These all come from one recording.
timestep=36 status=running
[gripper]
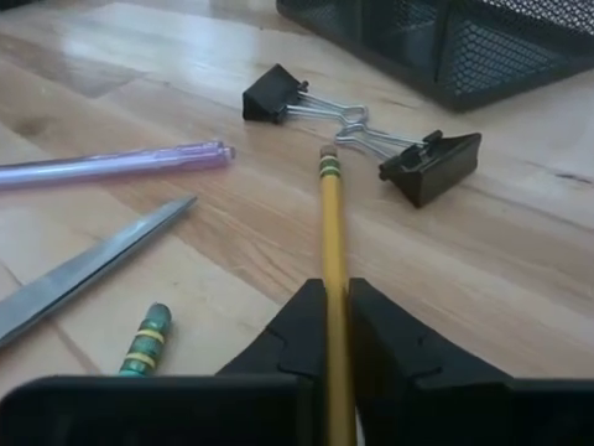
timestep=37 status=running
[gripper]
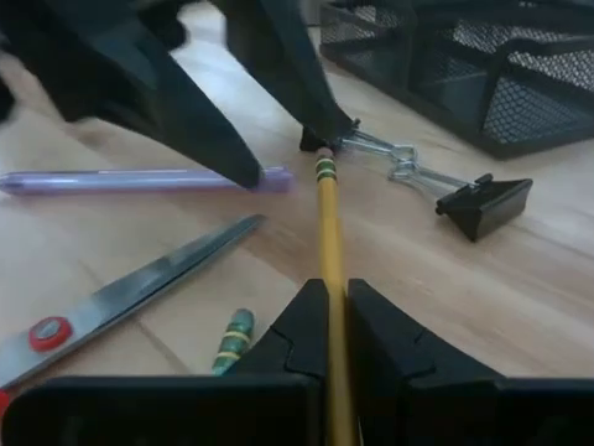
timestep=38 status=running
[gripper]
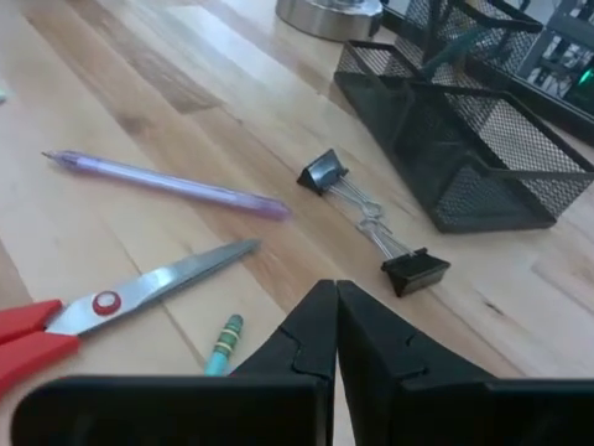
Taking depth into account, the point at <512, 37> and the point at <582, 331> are 21 centimeters apart.
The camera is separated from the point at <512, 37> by 29 centimeters.
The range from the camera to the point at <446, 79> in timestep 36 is 16 centimeters.
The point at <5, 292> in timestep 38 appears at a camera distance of 17 centimeters.
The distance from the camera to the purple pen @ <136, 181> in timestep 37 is 18 centimeters.
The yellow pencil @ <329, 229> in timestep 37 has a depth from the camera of 12 centimeters.
